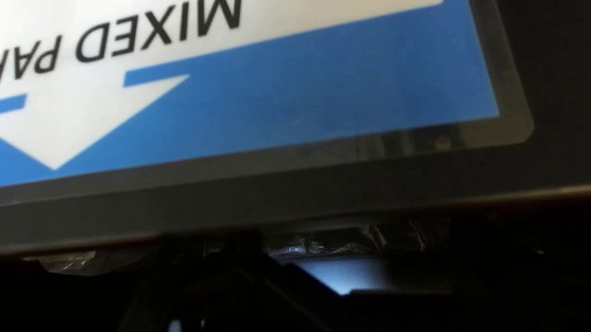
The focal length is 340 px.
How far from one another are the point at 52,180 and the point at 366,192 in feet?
0.339

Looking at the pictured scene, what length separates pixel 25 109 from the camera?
0.415 ft

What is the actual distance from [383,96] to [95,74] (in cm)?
10.2

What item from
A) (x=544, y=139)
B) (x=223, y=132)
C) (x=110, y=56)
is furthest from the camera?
(x=110, y=56)

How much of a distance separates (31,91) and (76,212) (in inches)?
2.24

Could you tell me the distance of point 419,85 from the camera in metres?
0.093

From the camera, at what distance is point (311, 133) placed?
0.096 meters

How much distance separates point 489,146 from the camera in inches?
3.32

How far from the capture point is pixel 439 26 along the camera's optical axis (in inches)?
3.81

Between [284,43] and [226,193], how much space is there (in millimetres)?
51

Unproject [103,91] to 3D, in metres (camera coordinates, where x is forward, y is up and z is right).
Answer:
(0.120, 0.027, -0.068)

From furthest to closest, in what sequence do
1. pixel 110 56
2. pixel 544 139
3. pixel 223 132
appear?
pixel 110 56
pixel 223 132
pixel 544 139

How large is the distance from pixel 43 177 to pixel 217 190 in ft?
0.214

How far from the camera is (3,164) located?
12.1cm

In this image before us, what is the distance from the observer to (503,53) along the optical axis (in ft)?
0.295

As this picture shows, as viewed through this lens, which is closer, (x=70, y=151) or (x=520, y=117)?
(x=520, y=117)

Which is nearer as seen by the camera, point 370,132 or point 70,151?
point 370,132

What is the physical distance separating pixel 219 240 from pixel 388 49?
2.98 inches

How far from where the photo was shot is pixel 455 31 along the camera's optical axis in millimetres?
95

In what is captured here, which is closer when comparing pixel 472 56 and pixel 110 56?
pixel 472 56

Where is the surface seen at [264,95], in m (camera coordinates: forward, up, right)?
(0.104, 0.022, -0.010)

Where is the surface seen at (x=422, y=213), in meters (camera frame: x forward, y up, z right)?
(0.087, -0.012, 0.032)

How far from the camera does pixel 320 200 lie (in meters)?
0.091
